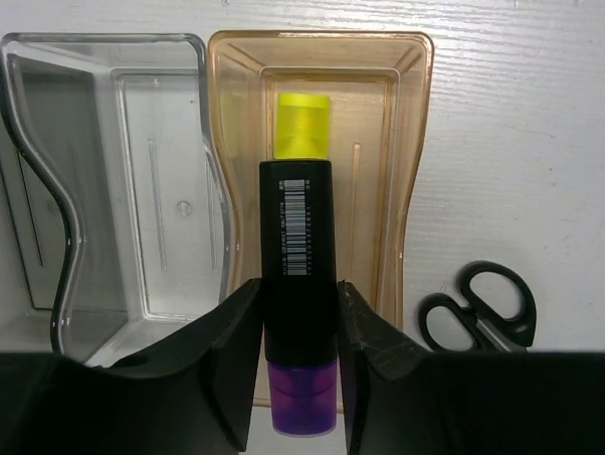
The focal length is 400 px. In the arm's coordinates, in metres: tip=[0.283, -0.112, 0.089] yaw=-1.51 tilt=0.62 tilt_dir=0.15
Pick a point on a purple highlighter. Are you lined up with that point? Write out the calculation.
Purple highlighter: pixel (297, 292)
Going straight down, the gripper lands at: (299, 289)
Gap right in the image ≈ 0.001 m
Gap up in the image ≈ 0.004 m
Image right, in the arm's axes = (cos(yaw), sin(yaw)) = (cos(-1.51), sin(-1.51)) = (0.061, -0.998)
Image up, in the arm's axes = (-sin(yaw), cos(yaw)) = (0.998, 0.061)
Move = gap right * image right + gap up * image up = 0.001 * (0.061, -0.998) + 0.004 * (0.998, 0.061) = (0.004, -0.001) m
New position = tip + move = (0.283, -0.112) + (0.004, -0.001) = (0.287, -0.113) m
Distance to move = sqrt(0.004^2 + (-0.001)^2) = 0.004 m
Lined up (within 0.02 m)? 0.004 < 0.02, so yes
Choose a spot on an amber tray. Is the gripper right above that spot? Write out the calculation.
Amber tray: pixel (392, 151)
Going straight down, the gripper lands at: (299, 289)
Gap right in the image ≈ 0.042 m
Gap up in the image ≈ 0.048 m
Image right, in the arm's axes = (cos(yaw), sin(yaw)) = (cos(-1.51), sin(-1.51)) = (0.061, -0.998)
Image up, in the arm's axes = (-sin(yaw), cos(yaw)) = (0.998, 0.061)
Move = gap right * image right + gap up * image up = 0.042 * (0.061, -0.998) + 0.048 * (0.998, 0.061) = (0.050, -0.039) m
New position = tip + move = (0.283, -0.112) + (0.050, -0.039) = (0.333, -0.151) m
Distance to move = sqrt(0.050^2 + (-0.039)^2) = 0.063 m
Lined up (within 0.02 m)? 0.063 >= 0.02, so no
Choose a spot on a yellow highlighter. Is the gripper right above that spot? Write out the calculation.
Yellow highlighter: pixel (304, 126)
Going straight down, the gripper lands at: (299, 289)
Gap right in the image ≈ -0.003 m
Gap up in the image ≈ 0.060 m
Image right, in the arm's axes = (cos(yaw), sin(yaw)) = (cos(-1.51), sin(-1.51)) = (0.061, -0.998)
Image up, in the arm's axes = (-sin(yaw), cos(yaw)) = (0.998, 0.061)
Move = gap right * image right + gap up * image up = -0.003 * (0.061, -0.998) + 0.060 * (0.998, 0.061) = (0.060, 0.007) m
New position = tip + move = (0.283, -0.112) + (0.060, 0.007) = (0.343, -0.105) m
Distance to move = sqrt(0.060^2 + 0.007^2) = 0.060 m
Lined up (within 0.02 m)? 0.060 >= 0.02, so no
